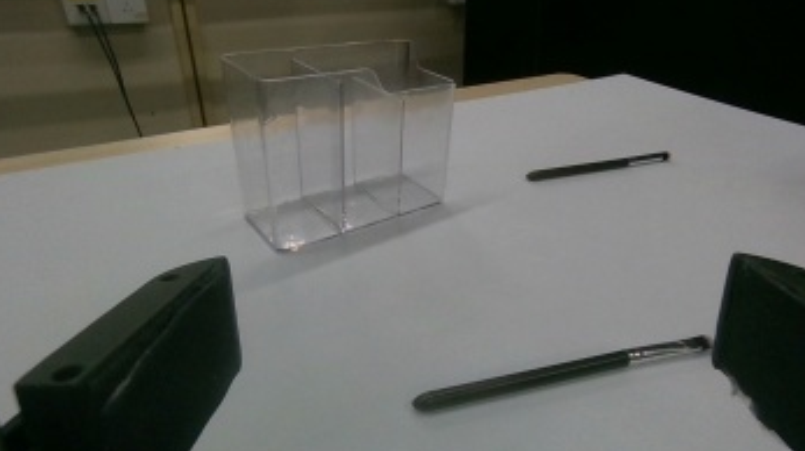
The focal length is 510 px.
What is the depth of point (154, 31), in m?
1.26
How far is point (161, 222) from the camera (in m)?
0.32
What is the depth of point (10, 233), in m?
0.29
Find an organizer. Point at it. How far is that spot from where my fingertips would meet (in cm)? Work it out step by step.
Where the fingertips would meet: pixel (469, 274), depth ≈ 11.4 cm
Organizer: pixel (340, 112), depth ≈ 26.6 cm
Forward = object depth - fingertip depth = 26.6 - 11.4 = 15.2 cm
Right of the fingertips ≈ -5.5 cm
Down from the fingertips ≈ -7.6 cm
Distance = √(forward² + right² + down²) = √(15.2² + (-5.5)² + (-7.6)²) = 17.9 cm
